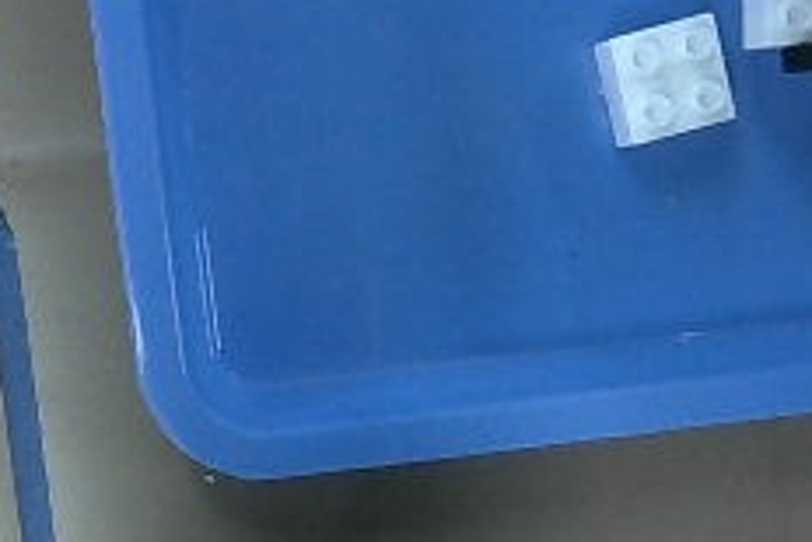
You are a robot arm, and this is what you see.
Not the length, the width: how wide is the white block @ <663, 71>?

3.6 cm

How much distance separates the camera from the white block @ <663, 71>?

48.0 cm

